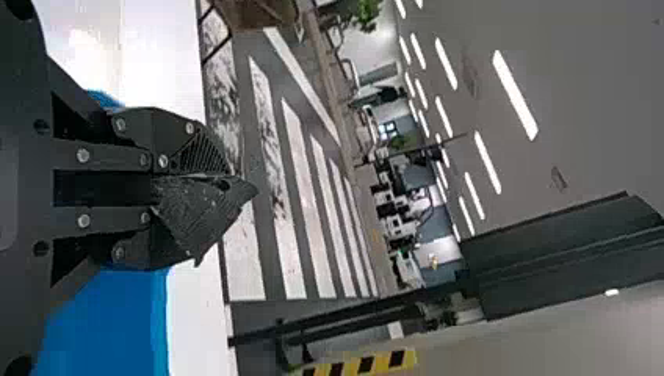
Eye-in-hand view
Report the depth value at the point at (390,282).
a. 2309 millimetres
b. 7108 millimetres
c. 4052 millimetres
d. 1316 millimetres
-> b.
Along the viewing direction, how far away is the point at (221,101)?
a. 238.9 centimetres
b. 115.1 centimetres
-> a.
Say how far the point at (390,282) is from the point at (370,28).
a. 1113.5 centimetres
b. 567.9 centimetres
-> b.
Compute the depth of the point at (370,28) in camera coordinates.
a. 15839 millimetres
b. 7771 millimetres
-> b.
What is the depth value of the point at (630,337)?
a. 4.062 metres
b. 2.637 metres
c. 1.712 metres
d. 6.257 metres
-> c.
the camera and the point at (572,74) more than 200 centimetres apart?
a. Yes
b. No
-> a.
